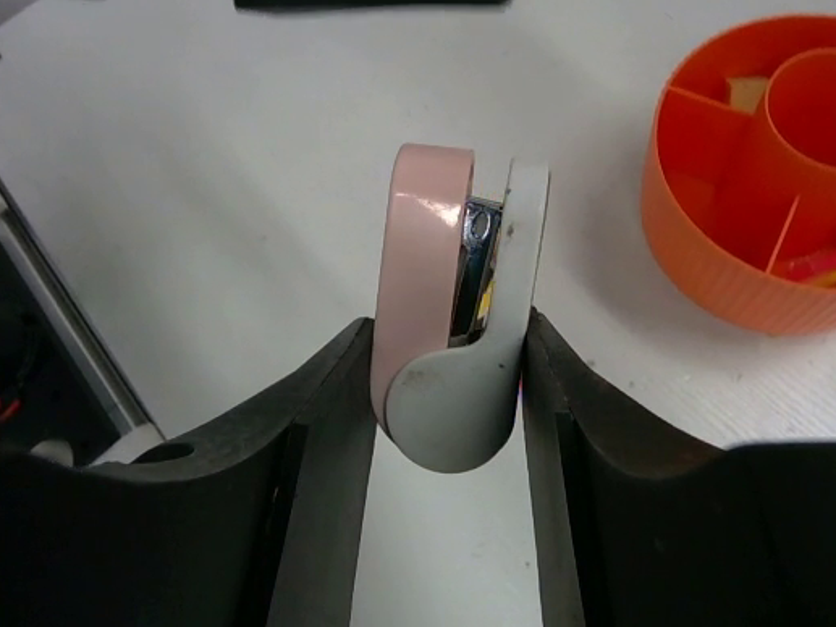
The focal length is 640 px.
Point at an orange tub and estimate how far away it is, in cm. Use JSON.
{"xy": [749, 193], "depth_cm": 30.3}
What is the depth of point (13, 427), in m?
0.38
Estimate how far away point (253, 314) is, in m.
0.39
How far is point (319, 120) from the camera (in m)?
0.44
